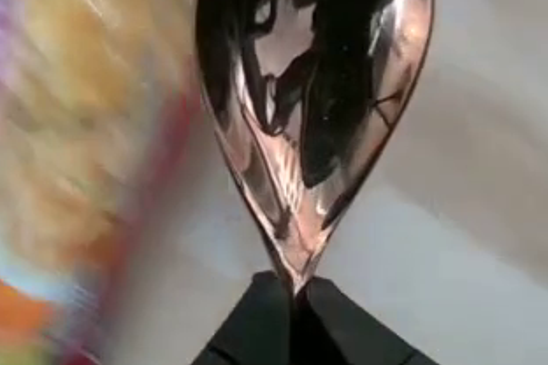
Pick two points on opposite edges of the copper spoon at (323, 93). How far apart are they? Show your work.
True size ≈ 3.6 cm
Edges: (202, 93), (410, 93)
Size in the image = 410 - 202 = 208 px
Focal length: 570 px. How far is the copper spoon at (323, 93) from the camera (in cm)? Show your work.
Distance from the camera = focal length × true size / size in the image = 570 × 3.6 / 208 = 9.9 cm
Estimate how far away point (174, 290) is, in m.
0.157
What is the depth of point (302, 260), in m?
0.100
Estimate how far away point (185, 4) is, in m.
0.122
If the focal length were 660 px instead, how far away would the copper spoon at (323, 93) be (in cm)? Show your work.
Distance from the camera = focal length × true size / size in the image = 660 × 3.6 / 208 = 11.4 cm
